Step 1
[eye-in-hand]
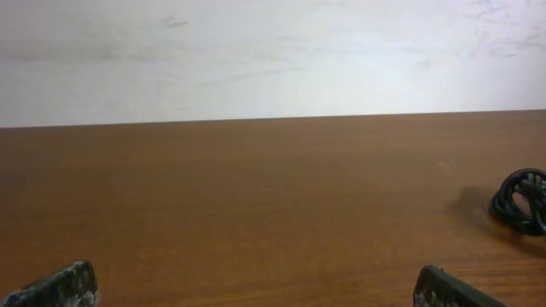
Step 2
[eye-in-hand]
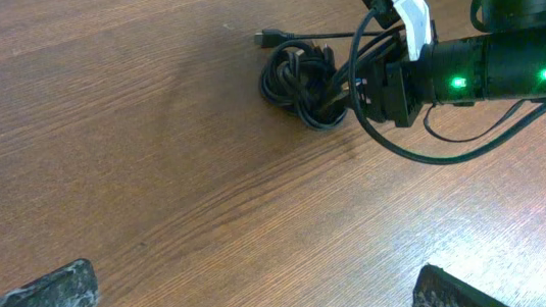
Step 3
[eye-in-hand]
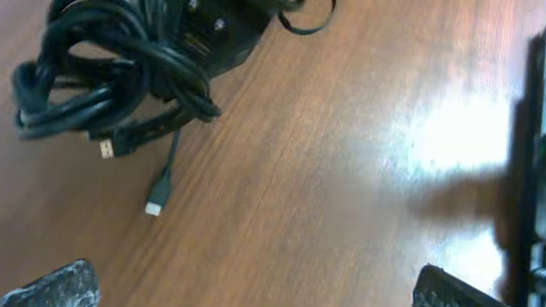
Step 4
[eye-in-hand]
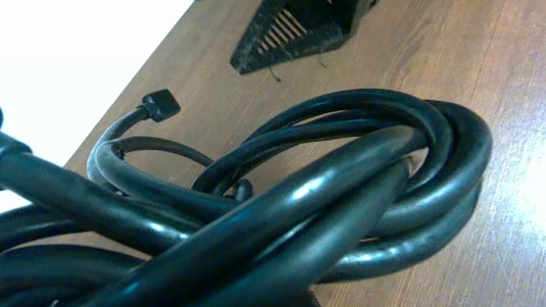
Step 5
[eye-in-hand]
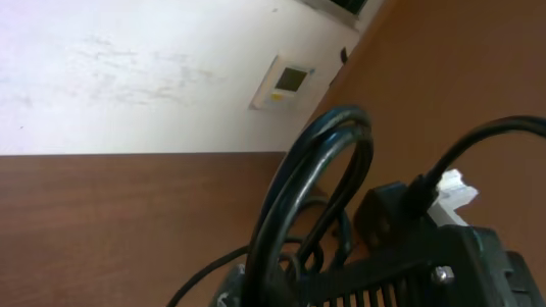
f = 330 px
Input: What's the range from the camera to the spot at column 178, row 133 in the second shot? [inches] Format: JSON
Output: {"answer_in": 13.9}
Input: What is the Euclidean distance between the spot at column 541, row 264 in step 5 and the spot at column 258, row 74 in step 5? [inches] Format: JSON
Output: {"answer_in": 25.0}
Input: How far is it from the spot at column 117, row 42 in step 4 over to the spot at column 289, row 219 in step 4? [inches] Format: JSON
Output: {"answer_in": 21.9}
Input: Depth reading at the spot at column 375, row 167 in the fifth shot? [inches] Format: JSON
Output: {"answer_in": 32.0}
